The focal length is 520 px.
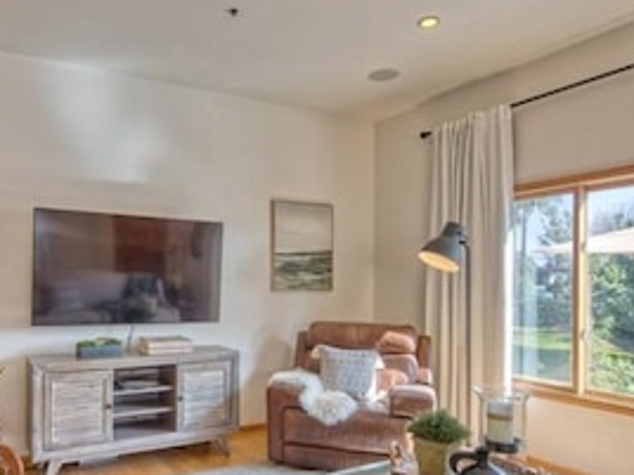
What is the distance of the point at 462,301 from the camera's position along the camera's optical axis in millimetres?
4215

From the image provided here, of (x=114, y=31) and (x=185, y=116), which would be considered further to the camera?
(x=185, y=116)

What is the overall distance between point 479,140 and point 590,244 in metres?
1.06

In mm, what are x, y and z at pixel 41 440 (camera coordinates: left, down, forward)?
(1731, 1265, 2891)

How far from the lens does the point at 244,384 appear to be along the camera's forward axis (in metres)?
4.33

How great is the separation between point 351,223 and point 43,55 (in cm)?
298

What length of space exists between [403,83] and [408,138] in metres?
0.71

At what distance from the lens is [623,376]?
360cm

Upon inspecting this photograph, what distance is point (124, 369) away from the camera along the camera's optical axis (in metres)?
3.38

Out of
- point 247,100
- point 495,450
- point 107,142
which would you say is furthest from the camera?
point 247,100

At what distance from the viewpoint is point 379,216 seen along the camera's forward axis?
520 cm

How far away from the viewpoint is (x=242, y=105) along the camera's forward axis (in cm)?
447

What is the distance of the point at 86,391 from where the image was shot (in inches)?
121

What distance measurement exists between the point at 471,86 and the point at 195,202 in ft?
7.75

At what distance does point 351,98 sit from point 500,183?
1.40 metres

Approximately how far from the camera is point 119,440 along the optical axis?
10.5ft

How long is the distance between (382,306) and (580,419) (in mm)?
1922

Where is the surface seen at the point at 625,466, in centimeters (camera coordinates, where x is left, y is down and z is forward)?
(-178, 140, 339)

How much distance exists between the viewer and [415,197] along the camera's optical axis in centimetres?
487

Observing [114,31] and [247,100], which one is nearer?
[114,31]

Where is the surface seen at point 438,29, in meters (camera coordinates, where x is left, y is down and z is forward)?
(-0.67, -1.24, 3.45)

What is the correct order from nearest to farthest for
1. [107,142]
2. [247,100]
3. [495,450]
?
[495,450]
[107,142]
[247,100]

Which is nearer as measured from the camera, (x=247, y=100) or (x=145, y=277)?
(x=145, y=277)
